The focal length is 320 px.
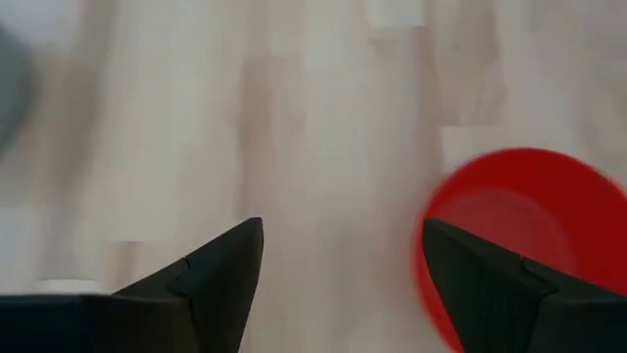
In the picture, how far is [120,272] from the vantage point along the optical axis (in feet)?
0.686

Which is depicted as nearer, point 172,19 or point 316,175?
point 316,175

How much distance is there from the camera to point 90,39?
9.77 inches

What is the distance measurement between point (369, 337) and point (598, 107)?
0.720 ft

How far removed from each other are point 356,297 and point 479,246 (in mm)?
132

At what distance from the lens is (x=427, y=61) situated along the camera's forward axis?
23.1 centimetres

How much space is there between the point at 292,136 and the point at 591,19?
0.773ft

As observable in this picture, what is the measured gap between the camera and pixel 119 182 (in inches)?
8.74

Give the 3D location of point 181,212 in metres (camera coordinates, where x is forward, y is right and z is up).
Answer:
(0.215, -0.092, -0.022)

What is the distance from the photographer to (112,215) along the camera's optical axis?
8.56 inches

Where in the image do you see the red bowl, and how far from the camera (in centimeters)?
(520, 226), 20.2 centimeters

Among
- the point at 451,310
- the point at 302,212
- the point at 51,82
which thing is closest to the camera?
the point at 451,310

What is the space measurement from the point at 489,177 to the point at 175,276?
7.81 inches

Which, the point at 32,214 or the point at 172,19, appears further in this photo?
the point at 172,19

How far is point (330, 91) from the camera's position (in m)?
0.229

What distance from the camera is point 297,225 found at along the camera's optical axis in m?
0.210

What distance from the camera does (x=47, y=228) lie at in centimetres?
21.8

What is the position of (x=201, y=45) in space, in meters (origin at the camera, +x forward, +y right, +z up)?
(0.242, -0.088, 0.103)
